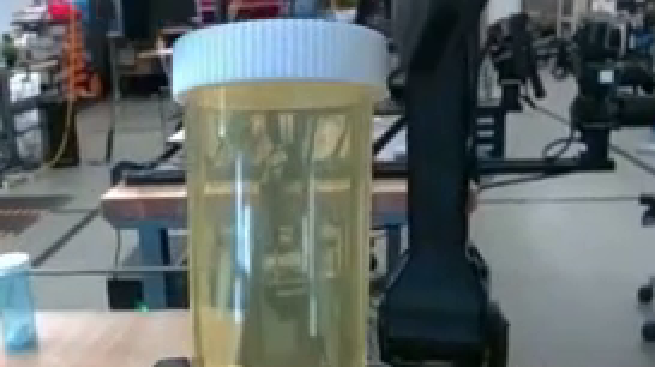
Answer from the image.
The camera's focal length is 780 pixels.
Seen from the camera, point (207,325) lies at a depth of 9.4cm.
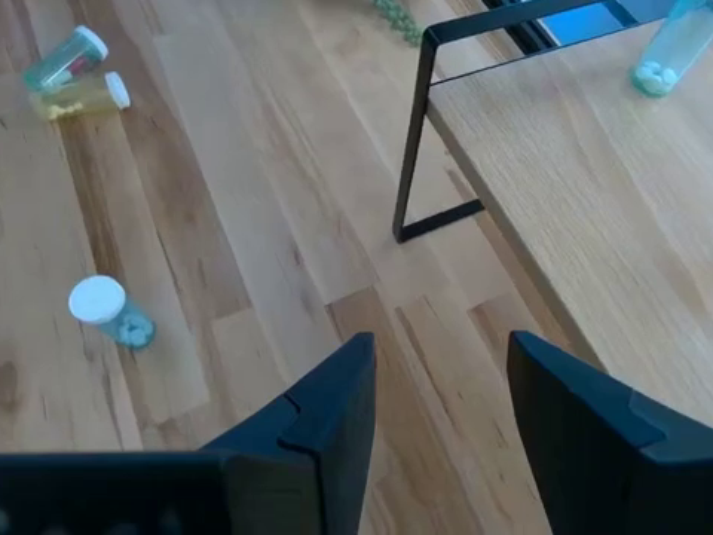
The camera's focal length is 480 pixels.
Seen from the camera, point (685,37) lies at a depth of 21.2cm.
